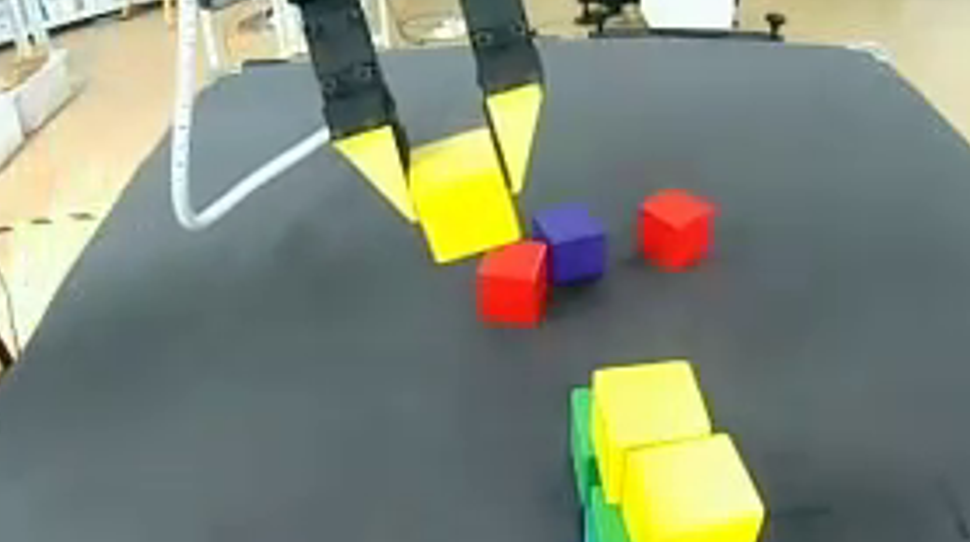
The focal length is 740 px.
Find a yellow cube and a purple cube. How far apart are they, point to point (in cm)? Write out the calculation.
Yellow cube: at (460, 194), depth ≈ 23.8 cm
Purple cube: at (569, 229), depth ≈ 38.6 cm
Difference across the image ≈ 3.3 cm
Depth difference = 38.6 - 23.8 = 14.8 cm
Total distance = sqrt(difference across the image^2 + depth difference^2) = sqrt(3.3^2 + 14.8^2) = 15.2 cm
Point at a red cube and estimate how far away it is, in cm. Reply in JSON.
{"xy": [670, 218], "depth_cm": 39.5}
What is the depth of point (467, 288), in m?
0.39
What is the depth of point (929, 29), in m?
3.12
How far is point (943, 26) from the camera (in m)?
3.17
